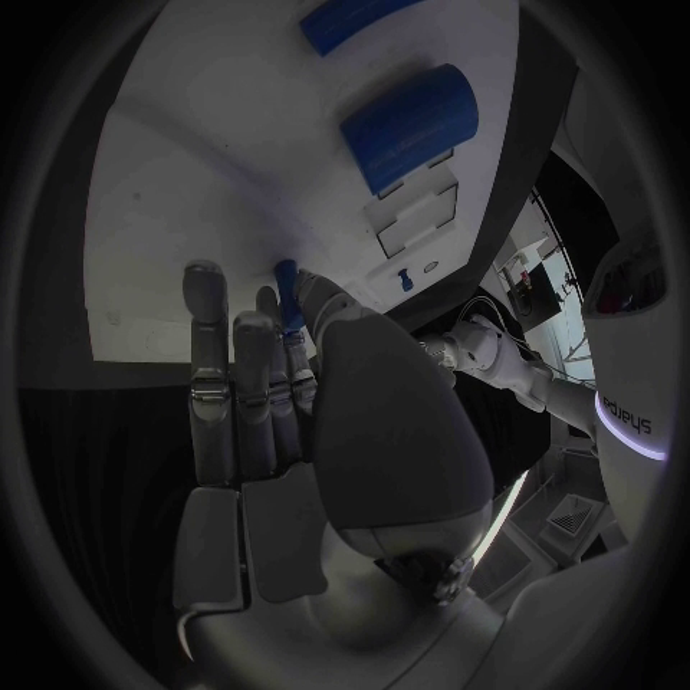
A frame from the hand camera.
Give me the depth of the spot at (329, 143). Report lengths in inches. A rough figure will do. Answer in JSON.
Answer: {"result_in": 3}
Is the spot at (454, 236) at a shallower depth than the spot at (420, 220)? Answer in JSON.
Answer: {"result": false}
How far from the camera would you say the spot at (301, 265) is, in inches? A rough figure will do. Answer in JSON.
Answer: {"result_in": 6}
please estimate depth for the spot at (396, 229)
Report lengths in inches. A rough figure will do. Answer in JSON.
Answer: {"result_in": 5}
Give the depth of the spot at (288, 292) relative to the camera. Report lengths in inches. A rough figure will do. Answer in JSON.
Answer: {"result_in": 5}
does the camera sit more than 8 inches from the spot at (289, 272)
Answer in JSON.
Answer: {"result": false}
